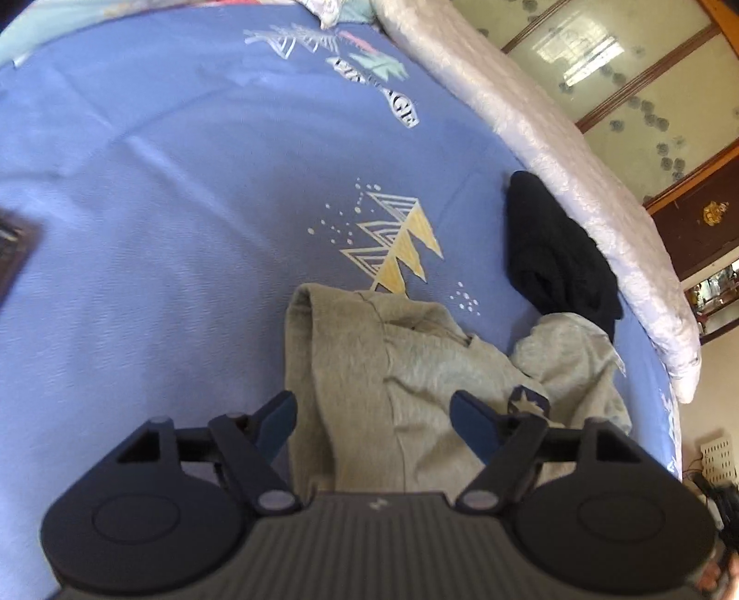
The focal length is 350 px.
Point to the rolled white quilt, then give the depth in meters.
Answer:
(577,153), 0.852 meters

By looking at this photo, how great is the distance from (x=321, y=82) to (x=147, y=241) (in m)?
0.301

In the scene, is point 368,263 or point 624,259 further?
point 624,259

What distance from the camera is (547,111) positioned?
0.896m

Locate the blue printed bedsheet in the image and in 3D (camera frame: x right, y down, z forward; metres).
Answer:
(184, 208), at (-0.120, -0.071, 0.185)

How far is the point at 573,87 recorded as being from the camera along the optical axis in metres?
1.439

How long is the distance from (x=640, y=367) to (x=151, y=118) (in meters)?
0.959

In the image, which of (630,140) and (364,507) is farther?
(630,140)

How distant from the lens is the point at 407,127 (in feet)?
1.334

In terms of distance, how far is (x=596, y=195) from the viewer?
28.94 inches

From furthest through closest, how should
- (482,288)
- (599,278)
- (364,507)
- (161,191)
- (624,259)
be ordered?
(624,259) > (599,278) > (482,288) > (161,191) > (364,507)

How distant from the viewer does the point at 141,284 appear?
0.505 feet

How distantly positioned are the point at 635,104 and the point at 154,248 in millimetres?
2337

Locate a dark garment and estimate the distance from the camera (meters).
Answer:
[554,259], 0.390 meters

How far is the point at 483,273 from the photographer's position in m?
0.360

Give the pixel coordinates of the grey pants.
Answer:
(406, 369)

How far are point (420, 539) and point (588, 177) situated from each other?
3.344 ft

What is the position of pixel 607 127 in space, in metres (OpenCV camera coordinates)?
(1.375, -1.156, 1.482)

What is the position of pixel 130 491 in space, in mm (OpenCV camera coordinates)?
(-51, 35, 52)

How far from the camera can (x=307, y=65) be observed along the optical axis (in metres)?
0.337

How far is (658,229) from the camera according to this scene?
1813 mm
